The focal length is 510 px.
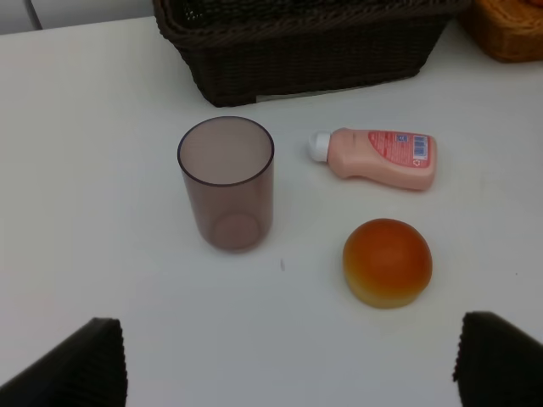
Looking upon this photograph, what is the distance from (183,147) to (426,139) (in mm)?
219

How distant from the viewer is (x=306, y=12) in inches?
22.96

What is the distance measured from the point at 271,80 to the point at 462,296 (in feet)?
0.877

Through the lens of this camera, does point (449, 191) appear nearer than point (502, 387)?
No

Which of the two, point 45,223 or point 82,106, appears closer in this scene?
point 45,223

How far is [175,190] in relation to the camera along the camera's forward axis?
0.468 meters

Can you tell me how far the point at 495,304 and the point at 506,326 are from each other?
12.54 inches

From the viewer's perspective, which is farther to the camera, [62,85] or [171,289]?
[62,85]

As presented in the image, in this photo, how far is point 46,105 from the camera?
53.0 cm

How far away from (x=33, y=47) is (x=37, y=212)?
0.779 ft

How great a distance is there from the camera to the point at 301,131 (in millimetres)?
514

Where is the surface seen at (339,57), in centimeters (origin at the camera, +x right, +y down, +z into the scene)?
(6.2, -14.5, 50.0)

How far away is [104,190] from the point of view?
1.533 ft

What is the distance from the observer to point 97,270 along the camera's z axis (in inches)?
16.48

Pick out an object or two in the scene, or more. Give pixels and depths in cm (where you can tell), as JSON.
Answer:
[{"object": "peach", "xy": [388, 262], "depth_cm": 37.5}, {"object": "cup", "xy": [226, 181]}]

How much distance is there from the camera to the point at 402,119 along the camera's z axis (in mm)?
523

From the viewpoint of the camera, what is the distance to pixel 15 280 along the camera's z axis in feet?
1.354

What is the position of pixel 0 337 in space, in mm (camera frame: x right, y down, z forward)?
(-204, 96, 384)
